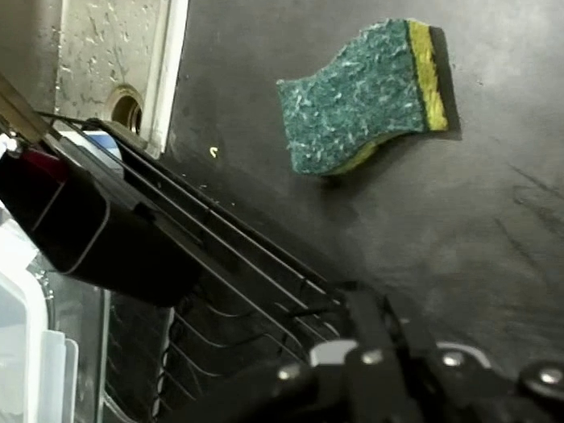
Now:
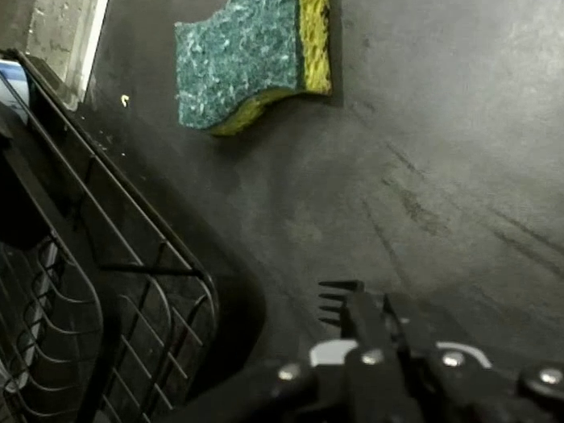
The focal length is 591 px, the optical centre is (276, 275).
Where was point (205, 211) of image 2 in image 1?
[321, 245]
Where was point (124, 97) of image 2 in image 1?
[212, 149]
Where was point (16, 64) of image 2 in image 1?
[103, 132]
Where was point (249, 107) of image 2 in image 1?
[366, 149]
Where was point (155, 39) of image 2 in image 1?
[240, 94]
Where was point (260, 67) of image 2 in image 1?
[380, 114]
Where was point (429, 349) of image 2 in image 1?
on the gripper
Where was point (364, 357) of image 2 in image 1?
on the gripper
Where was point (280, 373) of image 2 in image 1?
on the gripper
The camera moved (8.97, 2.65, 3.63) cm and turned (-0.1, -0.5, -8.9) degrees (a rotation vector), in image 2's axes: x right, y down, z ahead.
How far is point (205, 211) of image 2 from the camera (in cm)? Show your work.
Match in image 1: (321, 245)
Lens distortion: small
Without the rotation = (321, 245) rotated by (0.1, 0.5, 8.9) degrees = (330, 252)
Shift in x = 330 - 205 = 125 px
Pixels from centre = 330 - 276 = 54 px
Depth = (focal length · move right - pixels from centre · move ahead) / shift = (591 · 8.97 - 54 · 3.63) / 125 = (5301.27 - 196.02) / 125 = 5105.25 / 125 = 40.8 cm
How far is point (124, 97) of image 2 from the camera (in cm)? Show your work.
Match in image 1: (212, 149)
Lens distortion: small
Without the rotation = (212, 149) rotated by (0.1, 0.5, 8.9) degrees = (237, 140)
Shift in x = 237 - 124 = 113 px
Pixels from centre = 237 - 276 = -39 px
Depth = (focal length · move right - pixels from centre · move ahead) / shift = (591 · 8.97 - (-39) · 3.63) / 113 = (5301.27 - (-141.57)) / 113 = 5442.84 / 113 = 48.2 cm
